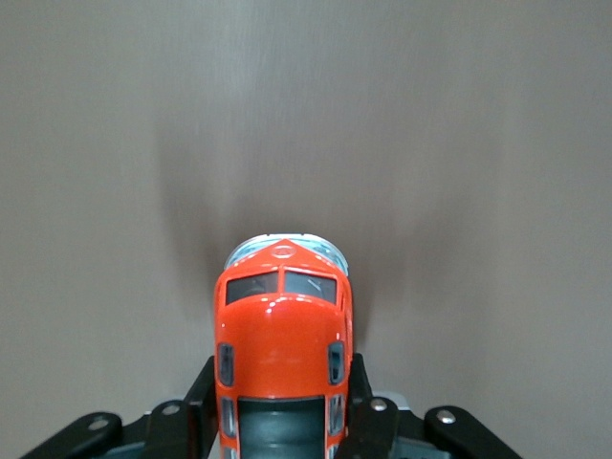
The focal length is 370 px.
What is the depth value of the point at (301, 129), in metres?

approx. 0.153 m

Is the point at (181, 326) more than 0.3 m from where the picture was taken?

nope

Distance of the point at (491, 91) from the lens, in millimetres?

approx. 151 mm

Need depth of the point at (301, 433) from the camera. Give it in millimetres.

approx. 114 mm

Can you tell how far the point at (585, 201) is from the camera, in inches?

approx. 6.3 in

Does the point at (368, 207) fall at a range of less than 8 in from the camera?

yep

